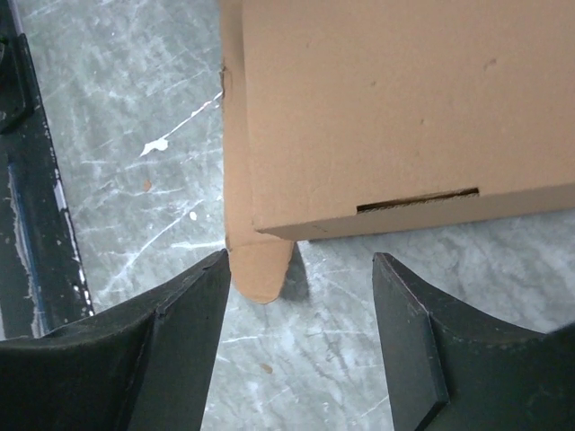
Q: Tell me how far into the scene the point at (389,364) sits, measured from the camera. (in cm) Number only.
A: 11.5
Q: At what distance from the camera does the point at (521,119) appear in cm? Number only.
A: 17.2
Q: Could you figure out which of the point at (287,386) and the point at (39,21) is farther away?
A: point at (39,21)
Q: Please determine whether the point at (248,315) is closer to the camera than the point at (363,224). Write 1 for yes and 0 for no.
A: 0
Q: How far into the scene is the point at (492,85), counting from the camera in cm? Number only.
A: 18.0
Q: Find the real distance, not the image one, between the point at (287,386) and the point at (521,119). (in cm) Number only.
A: 22.3
